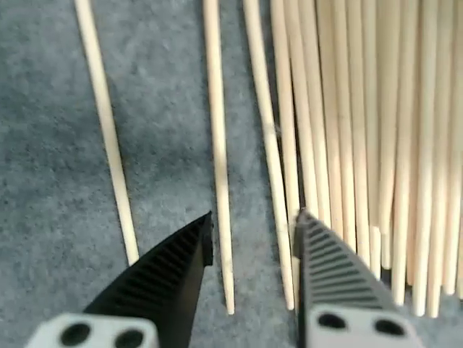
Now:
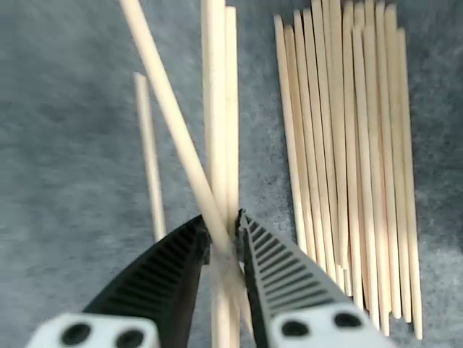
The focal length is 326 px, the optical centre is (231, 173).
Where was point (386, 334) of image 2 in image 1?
[434, 314]
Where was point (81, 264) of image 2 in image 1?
[15, 237]
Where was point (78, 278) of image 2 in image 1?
[14, 255]
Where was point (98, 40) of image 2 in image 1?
out of view
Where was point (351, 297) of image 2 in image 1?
[389, 271]
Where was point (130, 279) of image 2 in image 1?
on the gripper
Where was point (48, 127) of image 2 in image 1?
out of view
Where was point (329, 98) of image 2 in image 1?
out of view
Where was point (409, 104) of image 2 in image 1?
out of view
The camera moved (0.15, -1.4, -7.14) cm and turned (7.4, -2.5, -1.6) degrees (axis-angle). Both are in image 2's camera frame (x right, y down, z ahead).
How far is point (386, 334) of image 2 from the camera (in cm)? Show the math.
Match in image 1: (434, 314)
Lens distortion: small
Without the rotation = (434, 314) rotated by (-7.4, 2.5, 1.6) degrees = (465, 379)
Shift in x = 465 − 386 = 79 px
Pixels from centre = 465 − 231 = 234 px
Depth = (focal length × move right − pixels from centre × move ahead) ÷ shift = (326 × 0.15 − 234 × (-7.14)) ÷ 79 = (48.9 − (-1670.76)) ÷ 79 = 1719.66 ÷ 79 = 21.8 cm
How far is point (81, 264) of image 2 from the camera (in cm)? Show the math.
Match in image 1: (15, 237)
Lens distortion: small
Without the rotation = (15, 237) rotated by (-7.4, 2.5, 1.6) degrees = (26, 274)
Shift in x = 26 − 81 = -55 px
Pixels from centre = 26 − 231 = -205 px
Depth = (focal length × move right − pixels from centre × move ahead) ÷ shift = (326 × 0.15 − (-205) × (-7.14)) ÷ (-55) = (48.9 − 1463.7) ÷ (-55) = -1414.8 ÷ (-55) = 25.7 cm
